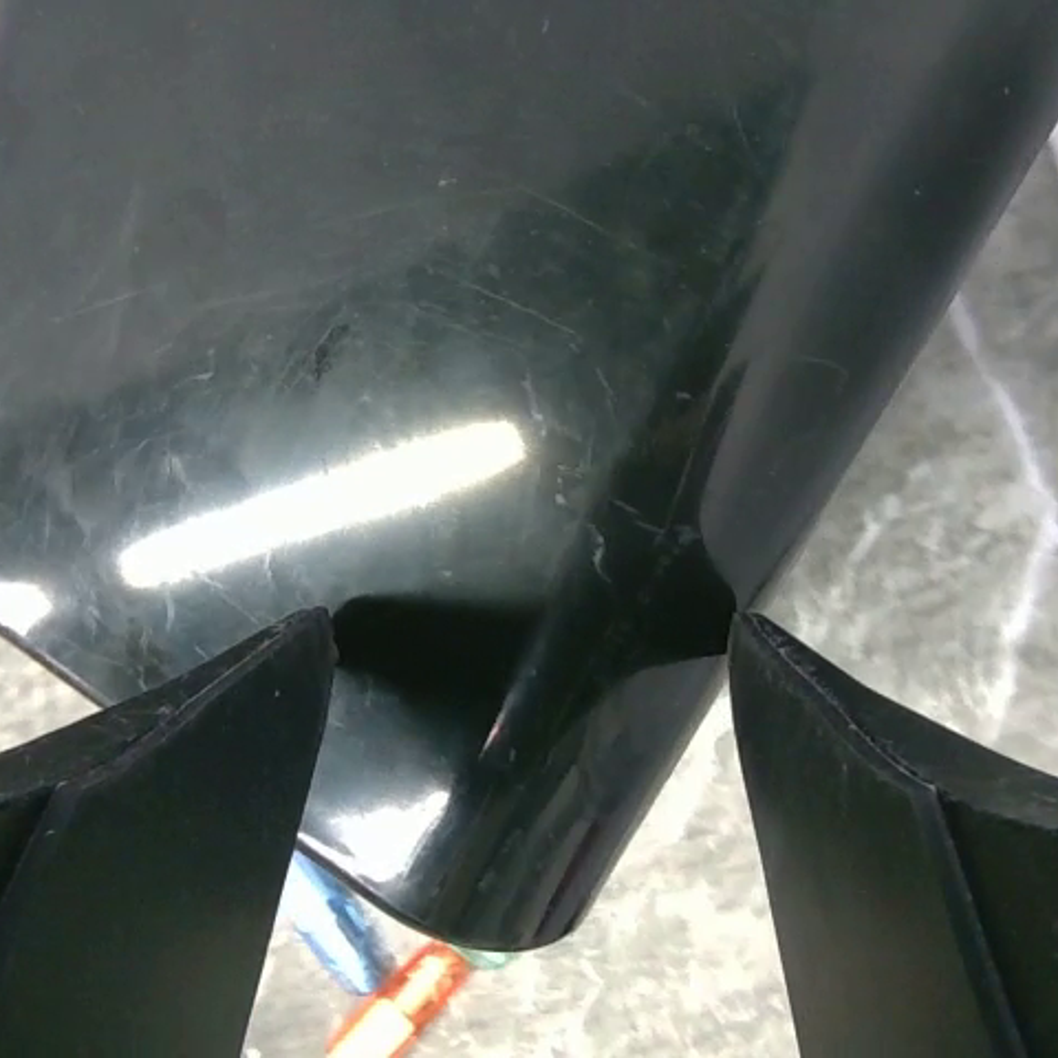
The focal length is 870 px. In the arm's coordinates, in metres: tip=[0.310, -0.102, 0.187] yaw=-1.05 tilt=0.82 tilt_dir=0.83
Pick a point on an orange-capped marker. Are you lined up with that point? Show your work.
Orange-capped marker: at (391, 1019)
Where the gripper would land, going straight down: (525, 632)
Error right in the image: about -0.127 m
Error up in the image: about -0.218 m
Image right, in the arm's axes = (cos(yaw), sin(yaw)) = (cos(-1.05), sin(-1.05)) = (0.498, -0.867)
Image up, in the arm's axes = (-sin(yaw), cos(yaw)) = (0.867, 0.498)
Move = error right * image right + error up * image up = -0.127 * (0.498, -0.867) + (-0.218) * (0.867, 0.498) = (-0.252, 0.002) m
Target = tip + move = (0.310, -0.102) + (-0.252, 0.002) = (0.058, -0.100) m
Length of the move = sqrt((-0.252)^2 + 0.002^2) = 0.252 m
Lined up (within 0.02 m)? 0.252 >= 0.02, so no
